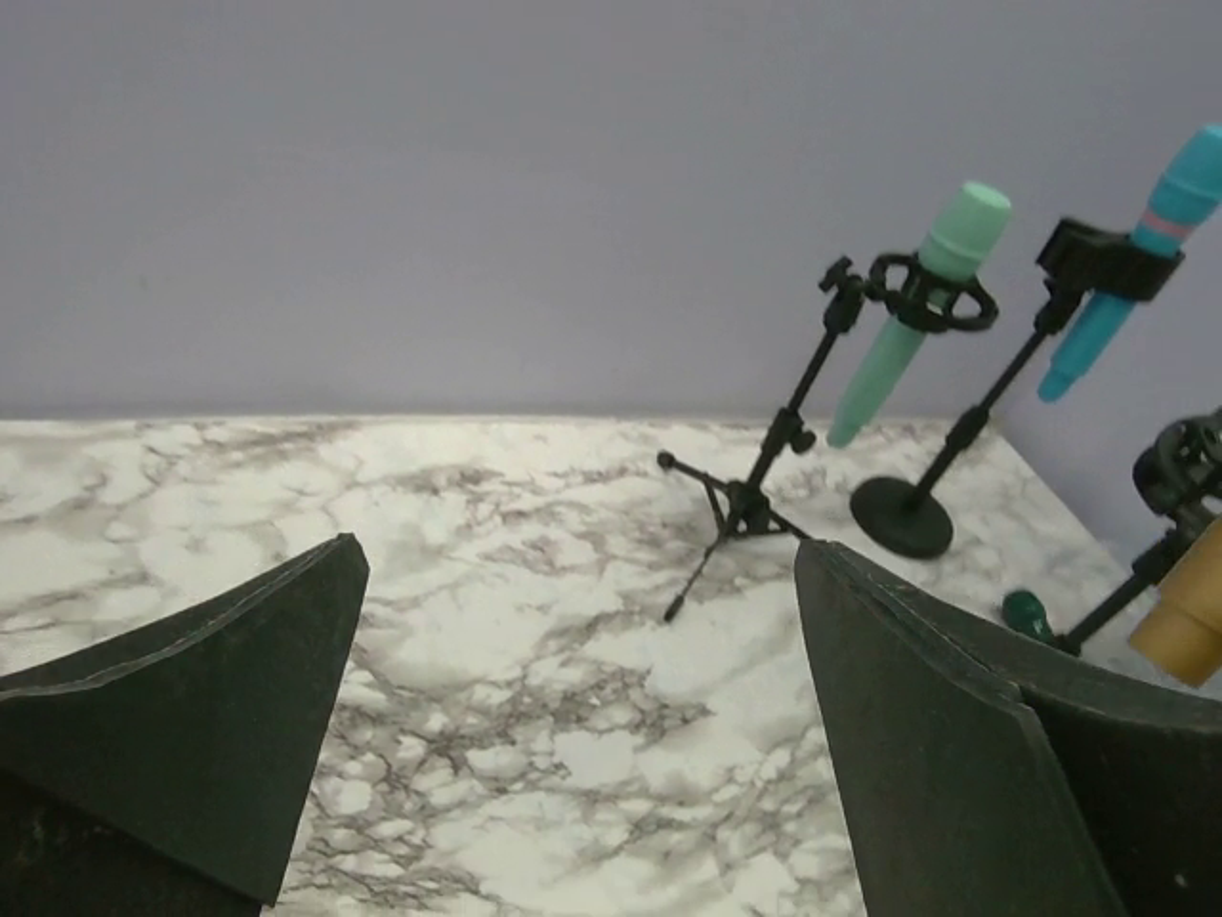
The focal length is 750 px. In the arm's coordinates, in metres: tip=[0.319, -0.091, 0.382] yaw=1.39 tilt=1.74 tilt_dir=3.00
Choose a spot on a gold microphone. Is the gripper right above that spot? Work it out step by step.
Gold microphone: at (1177, 635)
Spot straight below the gripper: below the picture
Offset right in the picture ≈ 0.212 m
Offset up in the picture ≈ 0.052 m
Picture right, in the arm's axes = (cos(yaw), sin(yaw)) = (cos(1.39), sin(1.39)) = (0.180, 0.984)
Picture up, in the arm's axes = (-sin(yaw), cos(yaw)) = (-0.984, 0.180)
Move = offset right · picture right + offset up · picture up = 0.212 · (0.180, 0.984) + 0.052 · (-0.984, 0.180) = (-0.013, 0.218) m
New position = tip + move = (0.319, -0.091) + (-0.013, 0.218) = (0.306, 0.127) m
Length of the move = √((-0.013)² + 0.218²) = 0.218 m
Lined up (within 0.02 m)? 0.218 ≥ 0.02, so no
